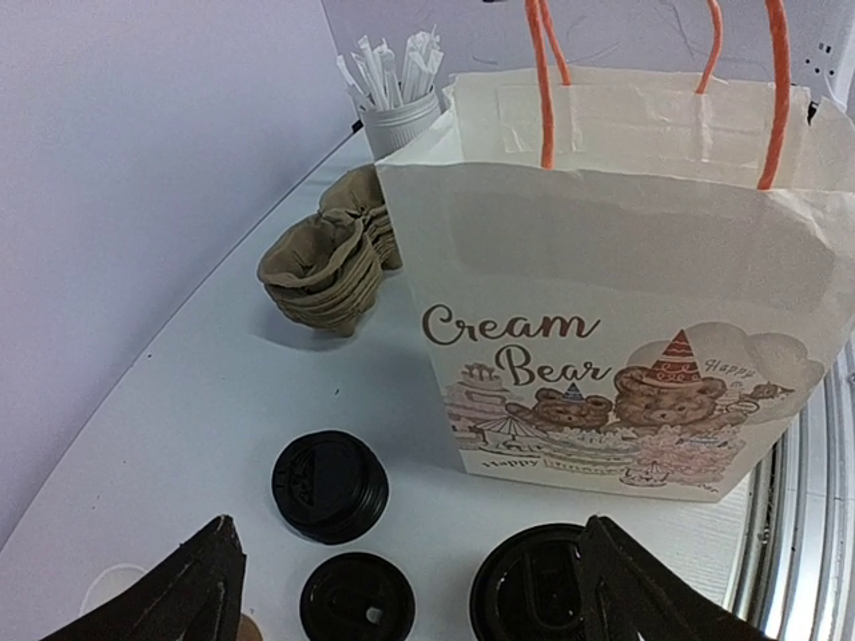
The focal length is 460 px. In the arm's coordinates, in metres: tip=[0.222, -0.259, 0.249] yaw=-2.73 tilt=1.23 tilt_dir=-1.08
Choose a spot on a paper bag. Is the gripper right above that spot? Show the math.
Paper bag: at (628, 335)
Spot straight below the gripper: (480, 615)
Offset right in the image ~ 0.080 m
Offset up in the image ~ 0.089 m
Image right, in the arm's axes = (cos(yaw), sin(yaw)) = (cos(-2.73), sin(-2.73)) = (-0.916, -0.400)
Image up, in the arm's axes = (-sin(yaw), cos(yaw)) = (0.400, -0.916)
Move = offset right * image right + offset up * image up = 0.080 * (-0.916, -0.400) + 0.089 * (0.400, -0.916) = (-0.038, -0.114) m
New position = tip + move = (0.222, -0.259) + (-0.038, -0.114) = (0.184, -0.373) m
Length of the move = sqrt((-0.038)**2 + (-0.114)**2) = 0.120 m
Lined up (within 0.02 m)? 0.120 >= 0.02, so no
